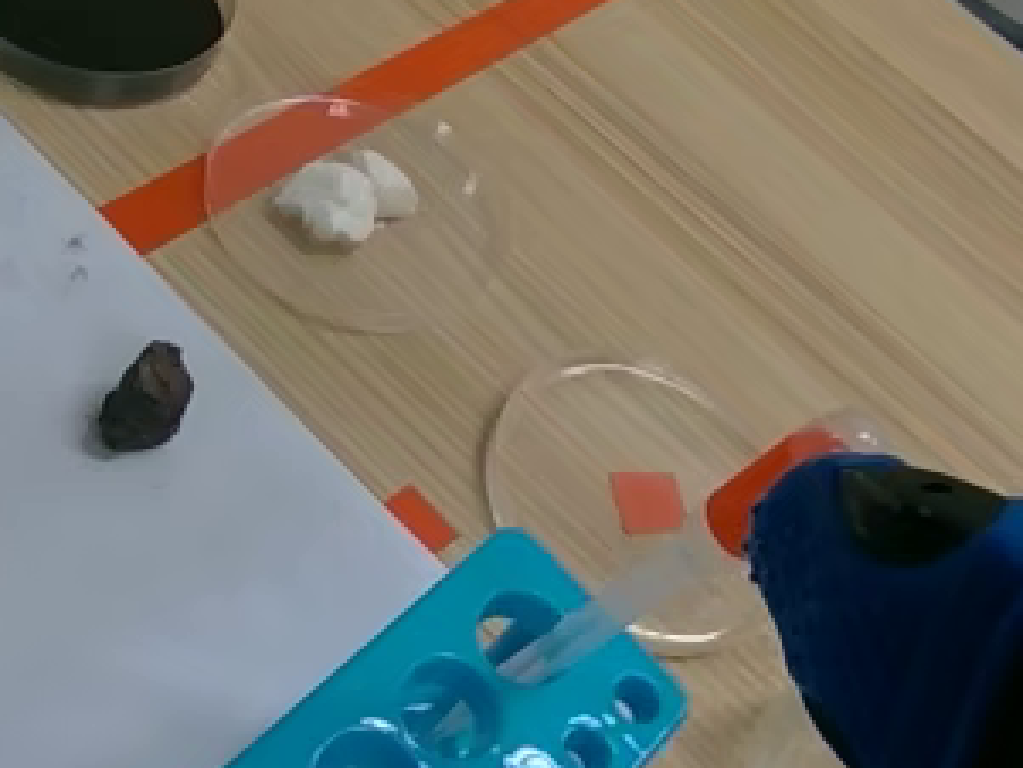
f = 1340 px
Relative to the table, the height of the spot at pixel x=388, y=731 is 2.1 centimeters.
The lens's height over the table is 28.5 centimeters.
